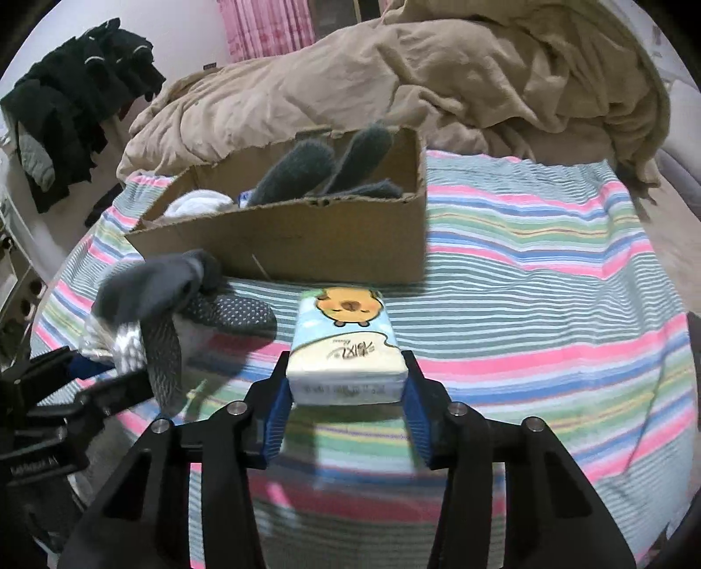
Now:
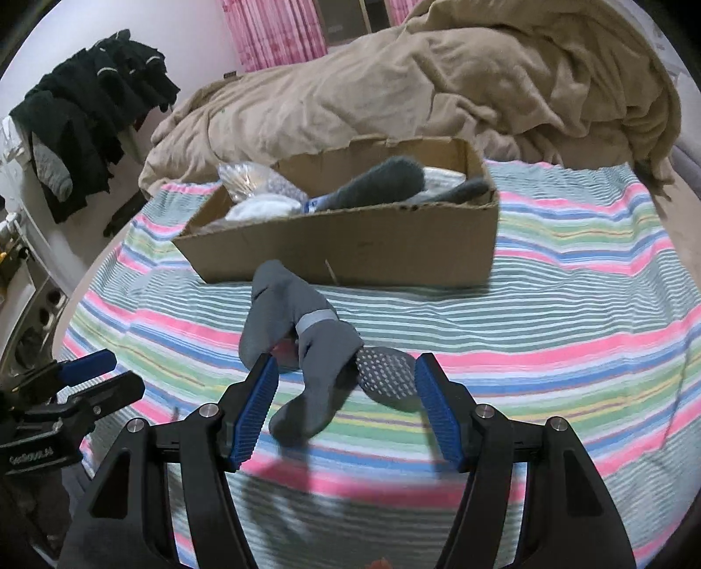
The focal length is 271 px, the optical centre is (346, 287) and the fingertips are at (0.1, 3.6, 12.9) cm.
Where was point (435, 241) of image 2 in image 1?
[354, 235]
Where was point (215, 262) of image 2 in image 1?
[160, 255]
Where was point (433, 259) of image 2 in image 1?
[356, 254]
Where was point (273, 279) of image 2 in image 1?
[195, 274]
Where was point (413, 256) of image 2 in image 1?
[335, 251]
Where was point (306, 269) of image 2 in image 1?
[237, 264]
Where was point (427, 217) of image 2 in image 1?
[343, 212]
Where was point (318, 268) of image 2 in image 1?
[248, 263]
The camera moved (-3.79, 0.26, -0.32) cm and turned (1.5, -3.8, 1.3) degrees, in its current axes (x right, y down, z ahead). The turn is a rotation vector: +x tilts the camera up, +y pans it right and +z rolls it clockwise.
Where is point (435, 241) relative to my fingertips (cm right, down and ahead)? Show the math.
Same point in image 1: (354, 235)
Lens distortion: too large to triangulate
Estimated depth: about 14.9 cm
Right of the camera: about 5.2 cm
Down from the camera: about -2.7 cm
From the fingertips = (right, down, depth) - fingertips = (5.2, -2.7, 14.9) - (0.1, 3.6, 12.9) = (5.1, -6.3, 2.0) cm
Would the fingertips close on that exact spot? no
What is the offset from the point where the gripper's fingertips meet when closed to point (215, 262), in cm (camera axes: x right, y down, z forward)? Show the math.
Same point in image 1: (160, 255)
Lens distortion: too large to triangulate
Estimated depth: about 20.9 cm
Right of the camera: about -11.0 cm
Down from the camera: about -2.1 cm
From the fingertips = (right, down, depth) - fingertips = (-11.0, -2.1, 20.9) - (0.1, 3.6, 12.9) = (-11.1, -5.7, 8.0) cm
Would the fingertips close on that exact spot? no
